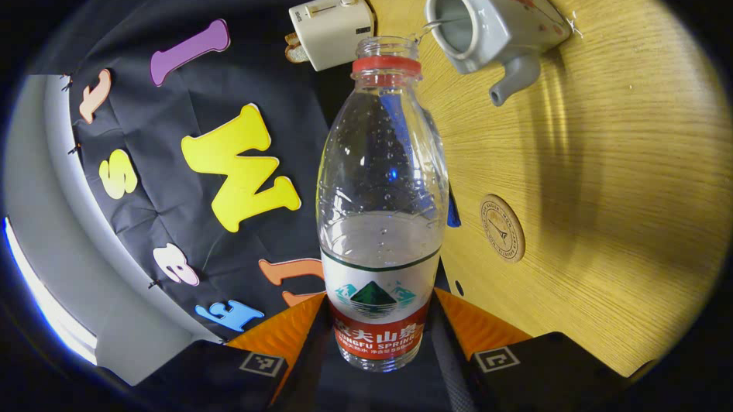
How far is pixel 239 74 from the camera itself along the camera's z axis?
1.738ft

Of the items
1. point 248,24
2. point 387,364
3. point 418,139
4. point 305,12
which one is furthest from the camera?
point 248,24

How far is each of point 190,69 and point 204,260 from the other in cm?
70.0

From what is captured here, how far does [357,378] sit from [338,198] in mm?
950

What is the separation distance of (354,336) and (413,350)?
0.045 metres

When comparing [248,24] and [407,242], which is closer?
[407,242]

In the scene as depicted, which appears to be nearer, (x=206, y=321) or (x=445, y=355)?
(x=445, y=355)

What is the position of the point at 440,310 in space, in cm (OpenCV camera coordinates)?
(3.6, 6.1, 11.1)

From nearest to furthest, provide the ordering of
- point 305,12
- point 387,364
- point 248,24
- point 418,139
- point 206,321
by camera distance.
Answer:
point 418,139 → point 387,364 → point 305,12 → point 248,24 → point 206,321

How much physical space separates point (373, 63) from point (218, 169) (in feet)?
2.165

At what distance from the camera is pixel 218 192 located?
0.611m

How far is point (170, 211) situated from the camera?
0.629 meters

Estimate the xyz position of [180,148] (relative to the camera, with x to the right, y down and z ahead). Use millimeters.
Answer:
(-567, -185, 577)

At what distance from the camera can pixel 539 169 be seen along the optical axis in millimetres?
159

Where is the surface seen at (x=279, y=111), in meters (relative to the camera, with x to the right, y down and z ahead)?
(-0.226, -0.267, 0.561)

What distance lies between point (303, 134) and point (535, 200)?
53.6 centimetres

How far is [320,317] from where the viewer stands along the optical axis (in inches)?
4.46

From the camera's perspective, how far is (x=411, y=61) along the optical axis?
83 mm

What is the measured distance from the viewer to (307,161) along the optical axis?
59.3 centimetres

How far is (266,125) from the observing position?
0.569m

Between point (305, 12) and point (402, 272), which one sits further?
point (305, 12)

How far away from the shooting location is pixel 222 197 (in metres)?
0.613

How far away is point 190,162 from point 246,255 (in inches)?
14.10
